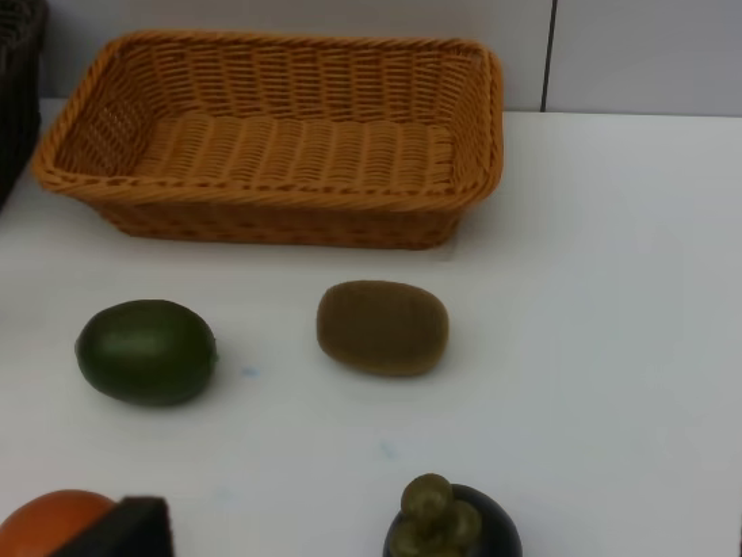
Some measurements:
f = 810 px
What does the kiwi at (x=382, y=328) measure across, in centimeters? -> About 7.5 cm
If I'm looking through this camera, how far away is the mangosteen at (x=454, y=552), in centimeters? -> About 34.8 cm
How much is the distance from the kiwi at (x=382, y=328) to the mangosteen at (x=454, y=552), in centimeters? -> About 14.8 cm
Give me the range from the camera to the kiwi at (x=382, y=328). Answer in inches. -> About 17.9 in
